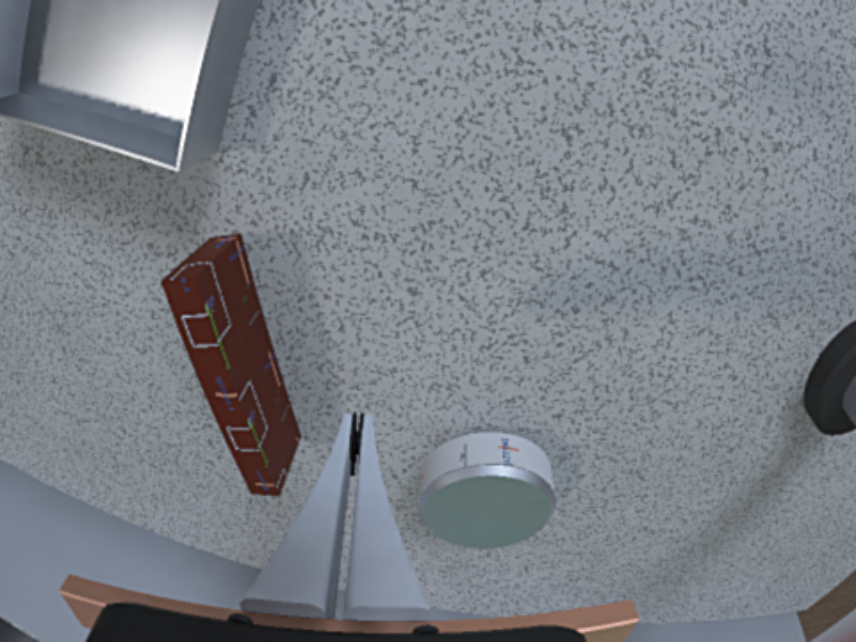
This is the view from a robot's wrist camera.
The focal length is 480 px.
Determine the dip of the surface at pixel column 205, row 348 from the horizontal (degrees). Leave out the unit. 1
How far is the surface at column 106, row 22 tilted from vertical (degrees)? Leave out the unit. 90
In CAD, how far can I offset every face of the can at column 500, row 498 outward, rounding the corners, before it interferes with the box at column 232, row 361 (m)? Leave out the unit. 0.079
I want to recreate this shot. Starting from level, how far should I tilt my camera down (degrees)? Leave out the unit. 59
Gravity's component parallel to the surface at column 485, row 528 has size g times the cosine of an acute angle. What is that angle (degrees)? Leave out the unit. 90
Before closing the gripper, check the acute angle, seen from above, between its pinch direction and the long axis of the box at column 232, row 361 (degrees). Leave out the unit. 82
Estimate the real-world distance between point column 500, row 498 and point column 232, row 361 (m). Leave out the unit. 0.165
